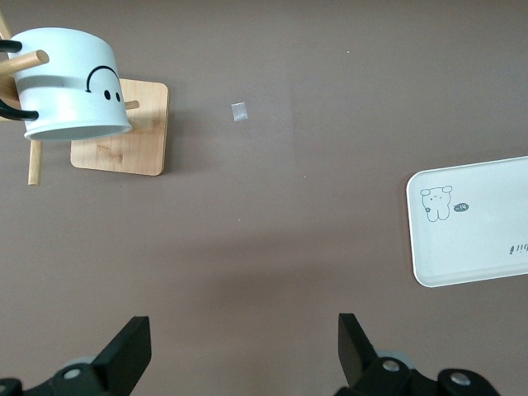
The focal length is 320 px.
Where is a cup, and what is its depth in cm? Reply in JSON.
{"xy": [70, 95], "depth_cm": 27.5}
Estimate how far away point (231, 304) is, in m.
0.59
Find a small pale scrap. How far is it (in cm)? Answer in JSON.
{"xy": [239, 107], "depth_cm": 56.0}
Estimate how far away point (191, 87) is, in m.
0.56
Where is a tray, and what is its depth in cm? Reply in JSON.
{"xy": [468, 209], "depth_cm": 58.4}
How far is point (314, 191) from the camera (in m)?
0.58
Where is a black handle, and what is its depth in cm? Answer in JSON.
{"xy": [26, 115], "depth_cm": 26.2}
